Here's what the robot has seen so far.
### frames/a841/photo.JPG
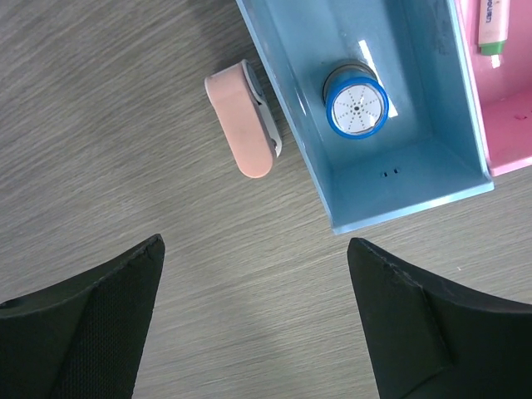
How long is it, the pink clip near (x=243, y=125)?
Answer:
6.3 cm.
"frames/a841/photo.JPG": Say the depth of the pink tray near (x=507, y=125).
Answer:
Its depth is about 17.0 cm.
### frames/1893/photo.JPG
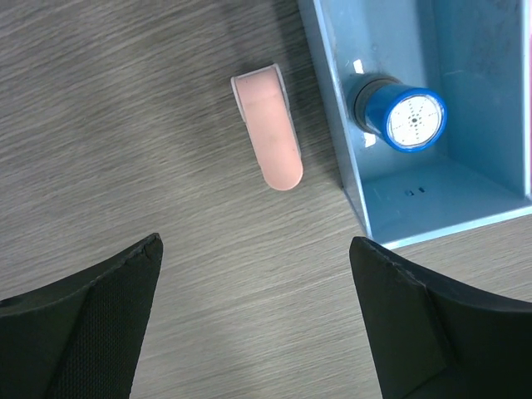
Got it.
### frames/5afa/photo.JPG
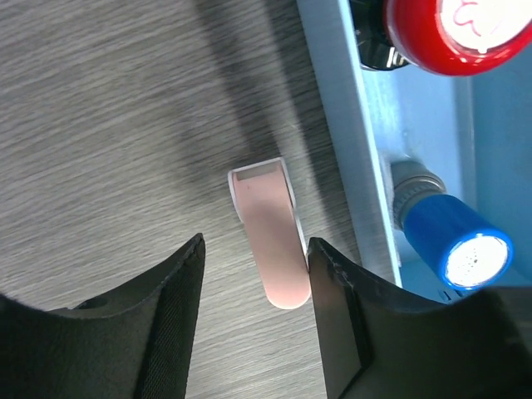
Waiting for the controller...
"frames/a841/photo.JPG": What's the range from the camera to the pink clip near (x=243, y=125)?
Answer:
About 18.4 cm from the camera.
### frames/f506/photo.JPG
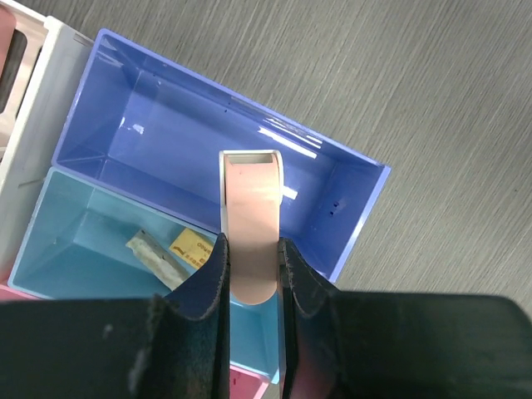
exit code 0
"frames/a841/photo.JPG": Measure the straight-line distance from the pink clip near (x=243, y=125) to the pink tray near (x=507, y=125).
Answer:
The distance is about 14.1 cm.
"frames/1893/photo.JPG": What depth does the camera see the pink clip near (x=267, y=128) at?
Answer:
The pink clip near (x=267, y=128) sits about 16.9 cm away.
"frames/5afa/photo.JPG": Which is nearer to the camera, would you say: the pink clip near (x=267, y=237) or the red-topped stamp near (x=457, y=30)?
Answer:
The nearer one is the red-topped stamp.
